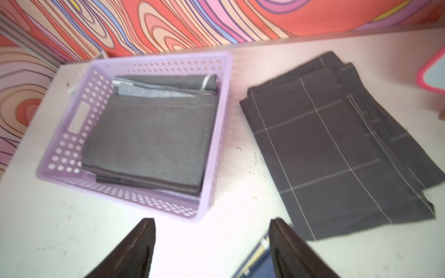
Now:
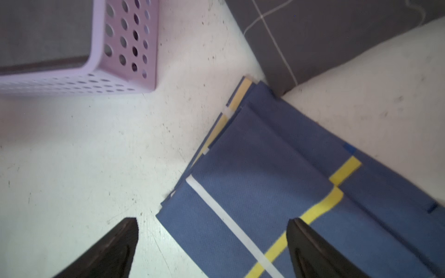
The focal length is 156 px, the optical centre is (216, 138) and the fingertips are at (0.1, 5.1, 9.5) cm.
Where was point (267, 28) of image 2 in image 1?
[295, 197]
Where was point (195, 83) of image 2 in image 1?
[242, 212]
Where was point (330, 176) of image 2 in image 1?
out of view
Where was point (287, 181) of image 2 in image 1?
out of view
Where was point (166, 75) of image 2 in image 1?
[220, 199]
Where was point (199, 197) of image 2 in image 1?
out of view
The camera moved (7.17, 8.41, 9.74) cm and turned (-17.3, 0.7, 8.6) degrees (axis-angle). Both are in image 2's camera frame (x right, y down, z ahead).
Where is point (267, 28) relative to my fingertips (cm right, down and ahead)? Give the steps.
Match in image 1: (295, 197)
Lens distortion: small, but non-square pixels can throw off triangulation
Depth ≈ 14.3 cm
Right of the camera ≈ 4.6 cm
Down from the camera ≈ -9.5 cm
From the fingertips = (right, down, depth) - fingertips = (4.6, -9.5, 14.3) - (0.1, 5.1, 9.5) = (4.5, -14.6, 4.8) cm
If I closed now, would that point be between the fingertips? no
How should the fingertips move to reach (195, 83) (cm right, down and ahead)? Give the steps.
Match in image 1: (242, 212)
Lens distortion: small, but non-square pixels can throw off triangulation
Depth ≈ 17.8 cm
Right of the camera ≈ -2.4 cm
Down from the camera ≈ -5.9 cm
From the fingertips = (right, down, depth) - fingertips = (-2.4, -5.9, 17.8) - (0.1, 5.1, 9.5) = (-2.5, -11.0, 8.3) cm
If I closed now, would that point be between the fingertips? no
